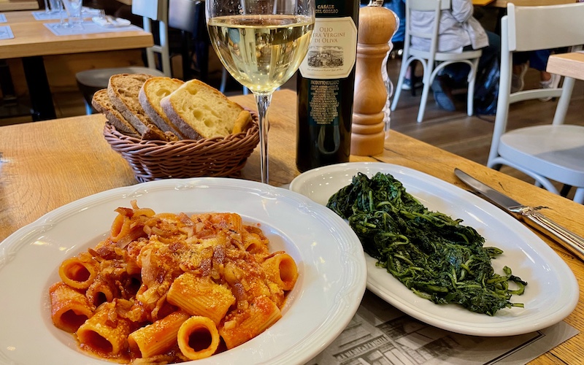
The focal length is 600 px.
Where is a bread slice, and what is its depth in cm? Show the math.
Position in the image: (204, 112)
Edges: (161, 100), (248, 122)
Size in pixels = √((248 − 161)² + (122 − 100)²) = 90 px
Real size ≈ 12.0 cm
Distance = focal length × real size / size in pixels = 600 × 12.0 / 90 = 80.0 cm
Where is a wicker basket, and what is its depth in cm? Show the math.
Position in the image: (184, 154)
Edges: (114, 150), (252, 150)
Size in pixels = 252 − 114 = 138 px
Real size ≈ 17.0 cm
Distance = focal length × real size / size in pixels = 600 × 17.0 / 138 = 73.9 cm
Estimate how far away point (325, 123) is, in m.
0.774
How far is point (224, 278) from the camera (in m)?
0.546
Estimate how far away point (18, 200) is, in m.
0.758
